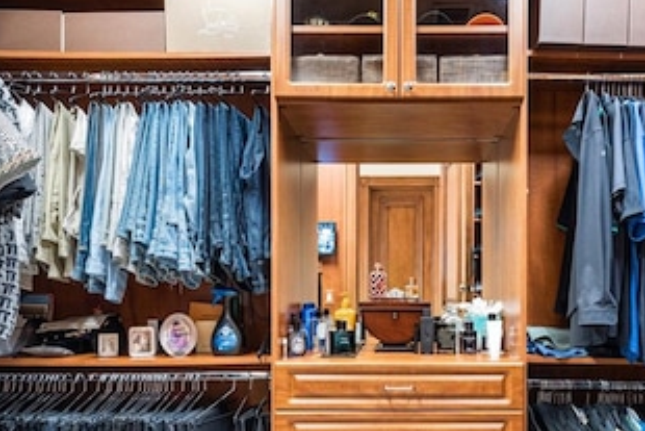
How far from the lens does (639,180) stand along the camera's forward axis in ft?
5.89

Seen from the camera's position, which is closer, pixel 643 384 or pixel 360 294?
pixel 643 384

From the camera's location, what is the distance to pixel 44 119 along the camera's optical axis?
2.21m

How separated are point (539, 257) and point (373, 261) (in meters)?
0.65

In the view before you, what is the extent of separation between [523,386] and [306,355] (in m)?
0.70

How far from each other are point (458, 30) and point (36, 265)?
1.59m

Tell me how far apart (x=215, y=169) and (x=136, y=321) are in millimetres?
738

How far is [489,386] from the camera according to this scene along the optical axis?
1.79 metres

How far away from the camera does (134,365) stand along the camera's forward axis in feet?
7.03

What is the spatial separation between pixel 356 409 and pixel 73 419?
36.6 inches

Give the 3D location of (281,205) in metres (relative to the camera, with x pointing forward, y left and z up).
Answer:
(2.01, 0.12, 0.03)

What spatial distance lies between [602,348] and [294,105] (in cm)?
130

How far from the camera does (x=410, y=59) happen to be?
6.41 ft

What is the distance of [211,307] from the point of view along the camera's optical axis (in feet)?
7.74

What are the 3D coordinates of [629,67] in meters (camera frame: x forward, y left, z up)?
(2.11, -1.08, 0.51)

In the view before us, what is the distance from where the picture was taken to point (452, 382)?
1805 mm

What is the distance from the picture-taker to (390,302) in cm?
207

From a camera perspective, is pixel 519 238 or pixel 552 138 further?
pixel 552 138

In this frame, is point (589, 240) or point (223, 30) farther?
point (223, 30)

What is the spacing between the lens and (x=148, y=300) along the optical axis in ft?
7.99

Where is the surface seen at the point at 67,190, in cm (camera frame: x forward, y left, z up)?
(217, 83, 7)
